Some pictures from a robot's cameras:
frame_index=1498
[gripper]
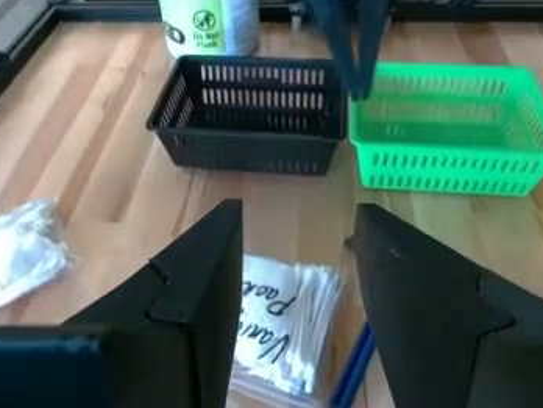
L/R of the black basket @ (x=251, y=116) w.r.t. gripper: left
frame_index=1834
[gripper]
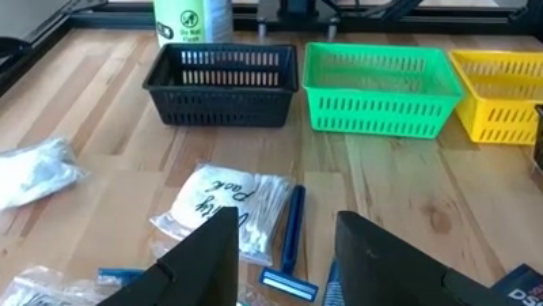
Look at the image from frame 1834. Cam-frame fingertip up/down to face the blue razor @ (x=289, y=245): down
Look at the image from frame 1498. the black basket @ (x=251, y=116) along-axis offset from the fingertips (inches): 15
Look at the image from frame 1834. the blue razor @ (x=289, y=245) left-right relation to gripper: right
